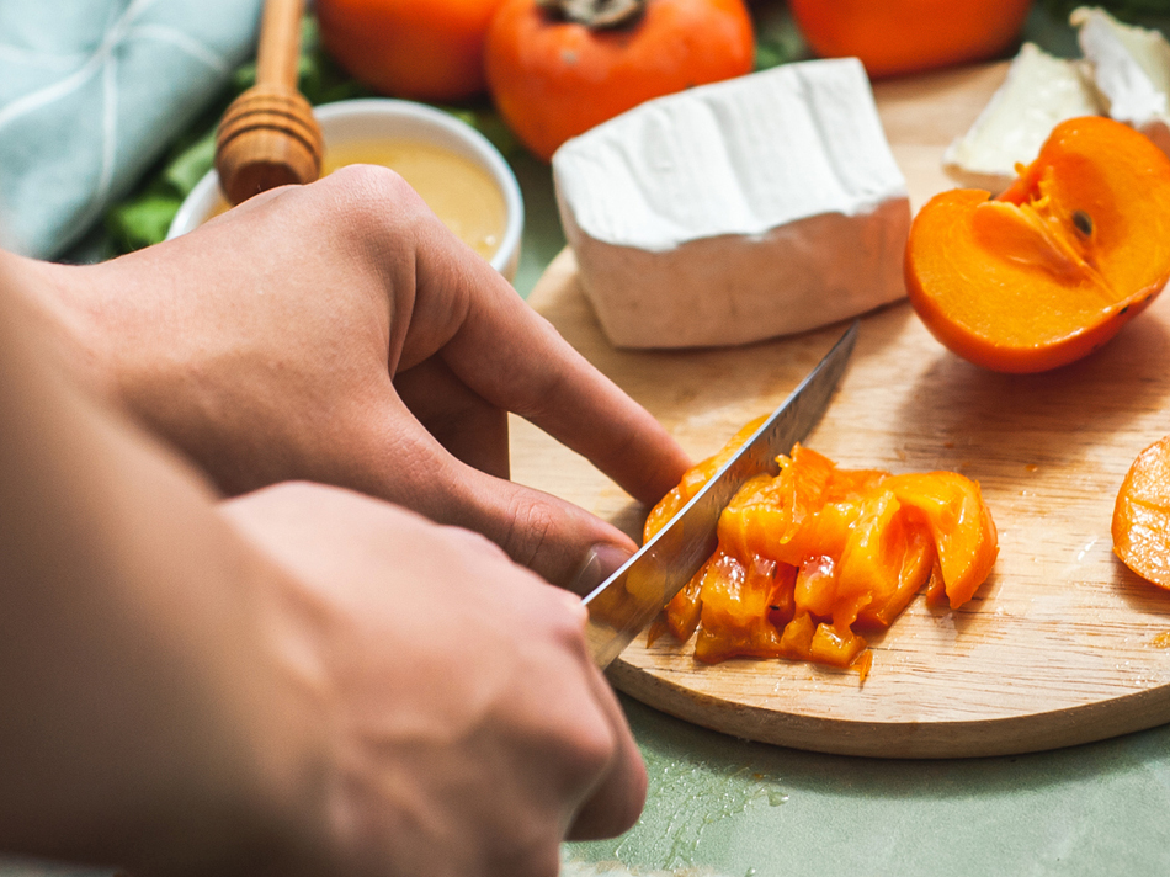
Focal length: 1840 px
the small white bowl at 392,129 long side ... 10.6 cm
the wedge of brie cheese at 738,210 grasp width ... 7.7 cm
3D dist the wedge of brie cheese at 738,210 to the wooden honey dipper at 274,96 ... 15.4 cm
